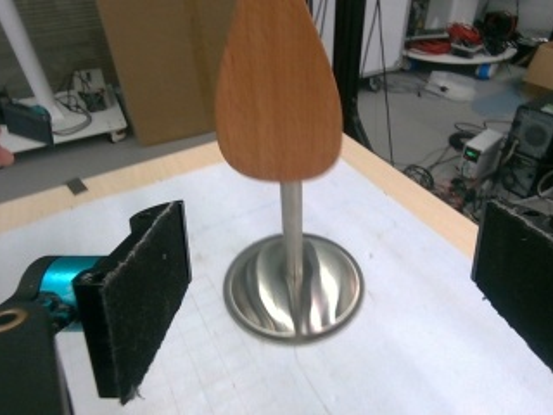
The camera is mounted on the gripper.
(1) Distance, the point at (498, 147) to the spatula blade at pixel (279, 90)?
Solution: About 1.645 meters.
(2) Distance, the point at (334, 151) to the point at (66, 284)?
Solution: About 0.176 meters.
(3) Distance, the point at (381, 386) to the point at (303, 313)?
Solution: About 0.094 meters.
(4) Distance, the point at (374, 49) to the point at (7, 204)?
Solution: About 2.173 meters.
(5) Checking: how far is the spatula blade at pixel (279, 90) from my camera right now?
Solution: Roughly 0.208 meters.
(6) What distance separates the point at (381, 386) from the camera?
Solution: Maybe 0.310 meters.
